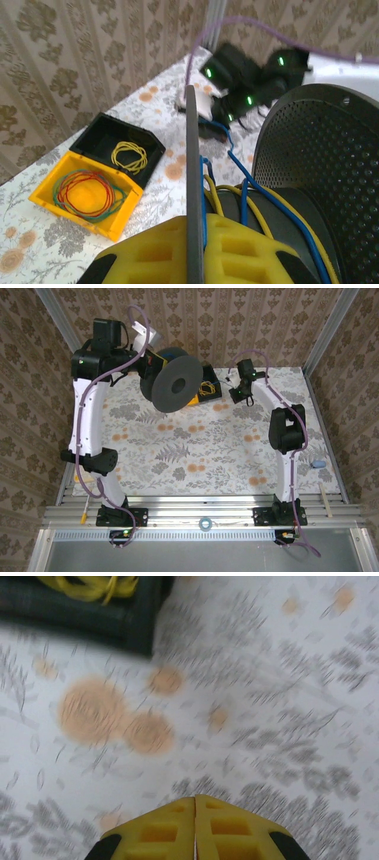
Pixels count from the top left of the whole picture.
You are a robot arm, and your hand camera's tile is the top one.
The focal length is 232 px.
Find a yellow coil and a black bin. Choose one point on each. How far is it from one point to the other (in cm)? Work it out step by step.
Yellow coil: pixel (131, 155), depth: about 59.0 cm
Black bin: pixel (95, 133), depth: about 56.0 cm
Difference across the image: about 9.8 cm
Depth difference = 59.0 - 56.0 = 3.0 cm
Total distance = sqrt(difference across the image^2 + depth difference^2) = sqrt(9.8^2 + 3.0^2) = 10.2 cm
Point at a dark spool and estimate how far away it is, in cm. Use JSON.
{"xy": [308, 165], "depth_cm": 12.9}
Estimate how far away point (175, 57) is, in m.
0.799
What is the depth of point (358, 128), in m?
0.097
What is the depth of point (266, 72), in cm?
35.0
